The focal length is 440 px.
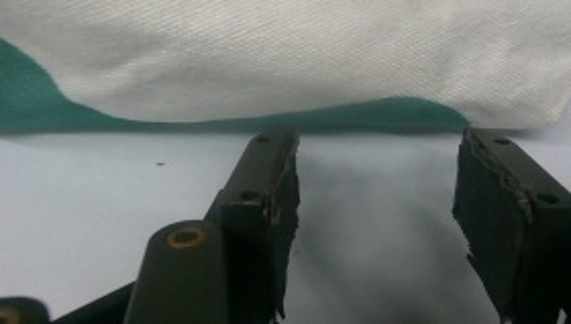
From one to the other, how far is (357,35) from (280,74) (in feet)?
0.069

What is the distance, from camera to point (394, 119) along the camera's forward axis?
12.1 cm

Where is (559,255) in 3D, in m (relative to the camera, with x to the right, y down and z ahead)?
(0.043, 0.015, 0.066)

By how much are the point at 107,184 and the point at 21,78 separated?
35 mm

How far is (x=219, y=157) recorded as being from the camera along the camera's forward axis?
0.132 m

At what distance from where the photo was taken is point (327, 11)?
0.103 metres

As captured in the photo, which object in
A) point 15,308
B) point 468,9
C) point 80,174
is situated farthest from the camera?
point 80,174

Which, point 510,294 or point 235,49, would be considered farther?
point 235,49

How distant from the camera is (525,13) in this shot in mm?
104

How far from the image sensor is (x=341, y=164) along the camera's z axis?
128mm

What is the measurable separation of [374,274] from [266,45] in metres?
0.062

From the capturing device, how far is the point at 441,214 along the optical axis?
11.7cm

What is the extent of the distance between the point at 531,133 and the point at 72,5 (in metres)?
0.123

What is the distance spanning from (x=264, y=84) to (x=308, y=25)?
0.061ft

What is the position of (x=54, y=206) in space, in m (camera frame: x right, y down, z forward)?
(-0.063, 0.012, 0.129)

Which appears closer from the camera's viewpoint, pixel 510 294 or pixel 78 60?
pixel 510 294

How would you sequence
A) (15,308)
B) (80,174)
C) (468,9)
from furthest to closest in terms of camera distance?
1. (80,174)
2. (468,9)
3. (15,308)

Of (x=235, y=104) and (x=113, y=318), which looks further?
(x=235, y=104)

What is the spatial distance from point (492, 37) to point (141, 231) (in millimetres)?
104

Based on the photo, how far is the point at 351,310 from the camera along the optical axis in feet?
0.348

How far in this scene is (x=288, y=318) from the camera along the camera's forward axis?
0.106 m

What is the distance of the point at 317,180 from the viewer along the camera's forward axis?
12.6 cm

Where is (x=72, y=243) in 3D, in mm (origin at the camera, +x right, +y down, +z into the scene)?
(-55, 21, 123)
